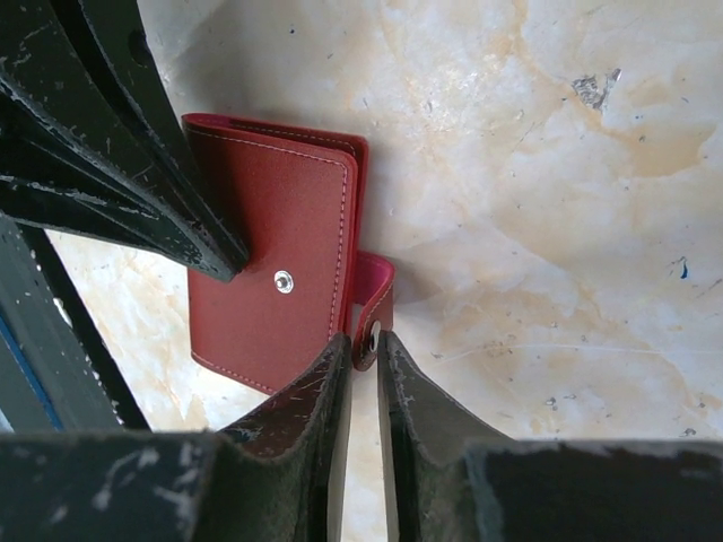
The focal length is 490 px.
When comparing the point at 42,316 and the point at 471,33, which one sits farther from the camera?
the point at 42,316

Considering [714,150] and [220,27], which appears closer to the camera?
[714,150]

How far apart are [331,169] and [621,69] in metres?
0.09

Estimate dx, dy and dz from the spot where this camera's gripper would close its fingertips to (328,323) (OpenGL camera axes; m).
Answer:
(-0.013, 0.003, -0.028)

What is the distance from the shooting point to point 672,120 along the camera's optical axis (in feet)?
0.41

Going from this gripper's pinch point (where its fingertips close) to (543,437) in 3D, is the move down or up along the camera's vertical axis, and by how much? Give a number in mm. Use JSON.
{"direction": "down", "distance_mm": 39}

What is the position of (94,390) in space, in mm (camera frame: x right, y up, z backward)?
(-157, -70, -290)

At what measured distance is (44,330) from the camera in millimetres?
293

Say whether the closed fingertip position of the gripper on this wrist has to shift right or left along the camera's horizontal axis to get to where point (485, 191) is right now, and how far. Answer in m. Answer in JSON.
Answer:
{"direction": "right", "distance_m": 0.038}

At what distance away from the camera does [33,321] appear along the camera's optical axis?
29.5cm

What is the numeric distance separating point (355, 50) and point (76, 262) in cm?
19.3

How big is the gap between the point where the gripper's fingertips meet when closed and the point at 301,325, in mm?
41

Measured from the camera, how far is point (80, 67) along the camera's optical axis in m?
0.12

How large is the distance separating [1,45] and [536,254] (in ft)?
0.48

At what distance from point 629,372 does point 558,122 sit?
0.08 metres

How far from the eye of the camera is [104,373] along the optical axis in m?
0.28

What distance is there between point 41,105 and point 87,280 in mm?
171

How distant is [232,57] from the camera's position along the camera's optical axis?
181mm

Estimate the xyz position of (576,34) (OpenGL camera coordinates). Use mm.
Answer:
(59, 64, -130)

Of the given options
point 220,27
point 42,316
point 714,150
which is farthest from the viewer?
point 42,316

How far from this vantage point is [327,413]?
85 mm

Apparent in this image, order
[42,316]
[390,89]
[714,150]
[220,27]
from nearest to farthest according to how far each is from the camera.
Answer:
[714,150] → [390,89] → [220,27] → [42,316]

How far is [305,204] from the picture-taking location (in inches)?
6.41

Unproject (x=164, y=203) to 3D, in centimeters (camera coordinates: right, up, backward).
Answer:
(-5.9, 2.0, -14.8)

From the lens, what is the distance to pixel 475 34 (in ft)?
0.47

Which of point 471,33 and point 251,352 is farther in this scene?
point 251,352

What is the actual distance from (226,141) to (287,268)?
0.158 feet
